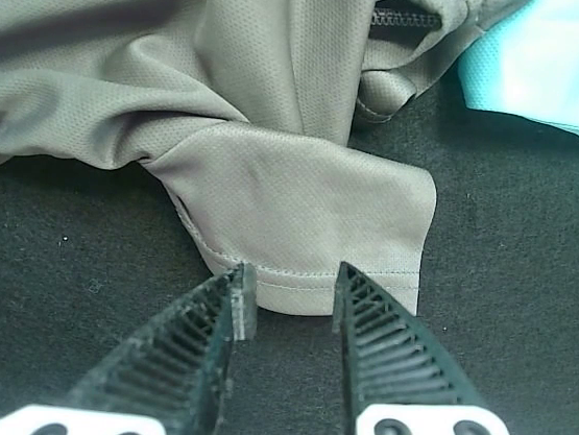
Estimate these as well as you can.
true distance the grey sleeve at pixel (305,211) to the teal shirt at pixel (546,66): 10 centimeters
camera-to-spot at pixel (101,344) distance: 21 centimeters
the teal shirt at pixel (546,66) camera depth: 18 centimeters
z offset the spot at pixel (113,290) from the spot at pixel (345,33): 5 centimeters
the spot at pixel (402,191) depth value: 17 centimeters
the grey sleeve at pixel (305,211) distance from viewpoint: 17 centimeters
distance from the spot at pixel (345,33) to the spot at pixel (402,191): 6 centimeters
